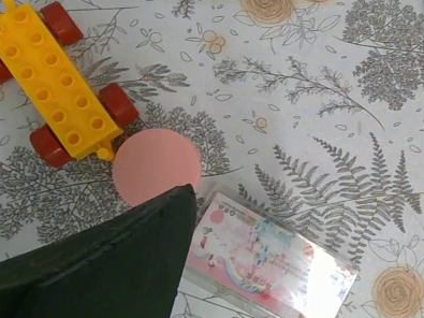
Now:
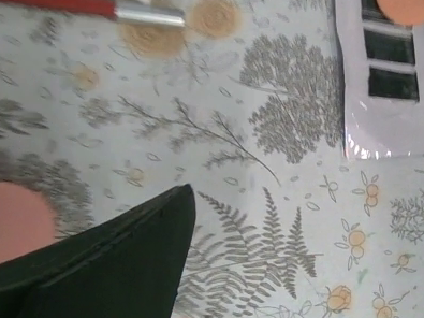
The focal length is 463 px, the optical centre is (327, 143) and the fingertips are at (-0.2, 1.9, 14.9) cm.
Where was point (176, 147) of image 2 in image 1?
[292, 99]
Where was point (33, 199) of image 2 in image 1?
[184, 143]
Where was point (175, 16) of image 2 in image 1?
out of view
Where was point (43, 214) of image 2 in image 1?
[191, 156]
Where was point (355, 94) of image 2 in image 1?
out of view
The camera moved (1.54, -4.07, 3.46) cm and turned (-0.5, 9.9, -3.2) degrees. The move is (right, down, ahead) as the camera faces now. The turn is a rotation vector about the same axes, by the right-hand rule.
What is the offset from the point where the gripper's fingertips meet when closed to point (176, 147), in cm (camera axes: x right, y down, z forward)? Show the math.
Same point in image 1: (292, 99)
Lens distortion: small
Without the rotation = (292, 99) rotated by (0.5, -9.9, 3.2) degrees = (212, 89)
Disparity in y = 89 - 147 = -58 px
Pixels from centre = 89 - 143 = -54 px
Depth = (focal length * move down - pixels from centre * move ahead) / disparity = (463 * (-4.07) - (-54) * 3.46) / (-58) = (-1884.41 - (-186.84)) / (-58) = -1697.57 / (-58) = 29.3 cm
Right of the camera = (x - centre x) * depth / focal length = (176 - 327) * 29.3 / 463 = -9.6 cm
Down from the camera = (y - centre y) * depth / focal length = (147 - 143) * 29.3 / 463 = 0.3 cm
Offset = (right, down, depth) - fingertips = (-9.6, 0.3, 29.3) - (-0.2, 1.9, 14.9) = (-9.4, -1.6, 14.4) cm
Would closing now pinch that exact spot? no
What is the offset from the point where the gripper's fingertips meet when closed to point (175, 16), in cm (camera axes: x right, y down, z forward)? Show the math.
Same point in image 1: out of view, so can't triangulate
Depth by eye ~ 28.8 cm
Right of the camera = (x - centre x) * depth / focal length = (175 - 327) * 28.8 / 463 = -9.5 cm
Down from the camera = (y - centre y) * depth / focal length = (16 - 143) * 28.8 / 463 = -7.9 cm
Offset = (right, down, depth) - fingertips = (-9.5, -7.9, 28.8) - (-0.2, 1.9, 14.9) = (-9.3, -9.8, 13.9) cm
Would closing now pinch that exact spot? no
